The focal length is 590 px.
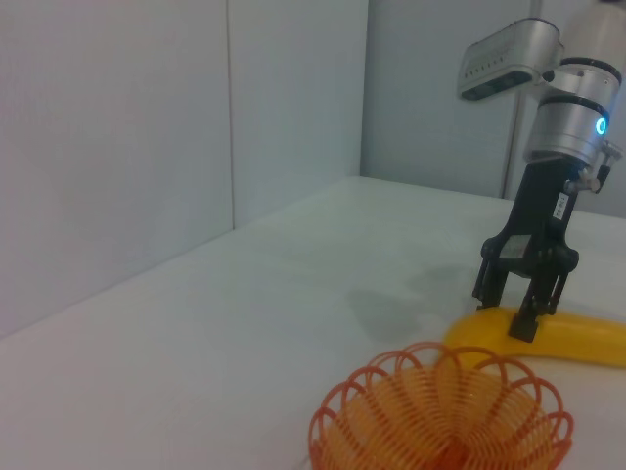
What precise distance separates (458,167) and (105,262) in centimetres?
61.4

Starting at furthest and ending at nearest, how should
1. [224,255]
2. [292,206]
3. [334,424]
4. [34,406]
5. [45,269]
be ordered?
[292,206]
[224,255]
[45,269]
[34,406]
[334,424]

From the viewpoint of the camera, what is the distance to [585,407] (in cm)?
45.2

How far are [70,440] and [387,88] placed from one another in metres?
0.769

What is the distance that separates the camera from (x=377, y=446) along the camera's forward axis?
37.4 cm

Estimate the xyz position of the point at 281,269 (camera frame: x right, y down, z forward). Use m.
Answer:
(-0.029, 0.037, 0.679)

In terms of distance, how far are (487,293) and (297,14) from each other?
0.466 meters

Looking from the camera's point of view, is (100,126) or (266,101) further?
(266,101)

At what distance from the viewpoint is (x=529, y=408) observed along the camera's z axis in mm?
386

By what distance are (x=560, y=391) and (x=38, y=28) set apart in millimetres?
501

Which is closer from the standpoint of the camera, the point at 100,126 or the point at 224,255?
the point at 100,126

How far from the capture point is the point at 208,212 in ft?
2.354

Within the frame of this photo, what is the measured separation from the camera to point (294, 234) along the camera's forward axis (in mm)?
784

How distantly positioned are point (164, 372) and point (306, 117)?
486 millimetres

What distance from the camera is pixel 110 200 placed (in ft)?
1.907

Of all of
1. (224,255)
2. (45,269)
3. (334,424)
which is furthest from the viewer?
(224,255)

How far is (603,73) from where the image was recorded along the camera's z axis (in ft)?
1.583

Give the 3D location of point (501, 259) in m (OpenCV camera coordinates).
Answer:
(0.164, 0.019, 0.503)

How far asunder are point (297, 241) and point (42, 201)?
32.8cm

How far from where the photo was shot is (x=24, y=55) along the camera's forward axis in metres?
0.473

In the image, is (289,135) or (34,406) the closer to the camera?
(34,406)

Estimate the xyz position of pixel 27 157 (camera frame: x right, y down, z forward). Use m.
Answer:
(-0.229, -0.066, 0.495)

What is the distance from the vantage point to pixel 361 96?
0.998 m
